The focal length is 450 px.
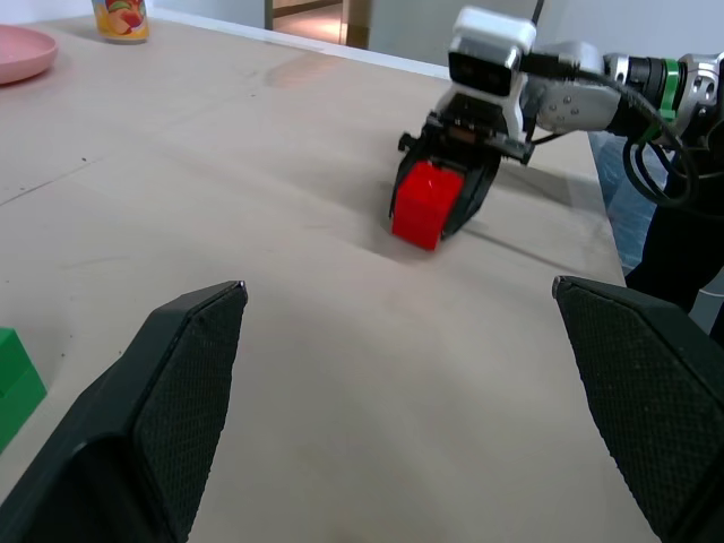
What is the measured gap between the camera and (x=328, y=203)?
1.060ft

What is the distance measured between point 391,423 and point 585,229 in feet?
0.812

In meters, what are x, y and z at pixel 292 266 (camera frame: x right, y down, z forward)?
(-0.041, -0.004, 0.261)

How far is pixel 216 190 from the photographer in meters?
0.319

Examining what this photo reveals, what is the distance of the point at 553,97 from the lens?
12.92 inches

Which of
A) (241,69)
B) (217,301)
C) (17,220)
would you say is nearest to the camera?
(217,301)

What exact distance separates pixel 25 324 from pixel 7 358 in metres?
0.059

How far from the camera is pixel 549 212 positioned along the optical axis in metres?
0.360

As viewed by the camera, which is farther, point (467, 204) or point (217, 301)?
point (467, 204)

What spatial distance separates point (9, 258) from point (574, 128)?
38.8 cm

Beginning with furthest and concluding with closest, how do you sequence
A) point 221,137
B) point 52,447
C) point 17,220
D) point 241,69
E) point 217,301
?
point 241,69
point 221,137
point 17,220
point 217,301
point 52,447

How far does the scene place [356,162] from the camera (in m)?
0.381

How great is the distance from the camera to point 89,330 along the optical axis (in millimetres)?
205

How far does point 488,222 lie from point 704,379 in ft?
0.918

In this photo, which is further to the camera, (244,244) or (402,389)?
(244,244)

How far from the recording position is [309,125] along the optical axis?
438 mm

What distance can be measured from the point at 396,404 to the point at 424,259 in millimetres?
114

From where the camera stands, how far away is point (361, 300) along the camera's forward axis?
244 mm

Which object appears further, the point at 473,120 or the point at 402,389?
the point at 473,120

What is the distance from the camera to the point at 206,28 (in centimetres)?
73.6

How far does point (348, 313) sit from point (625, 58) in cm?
28.2

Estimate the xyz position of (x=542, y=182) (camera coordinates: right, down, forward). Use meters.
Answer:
(0.164, -0.083, 0.406)

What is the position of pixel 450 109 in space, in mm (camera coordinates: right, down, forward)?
(58, -109, 294)
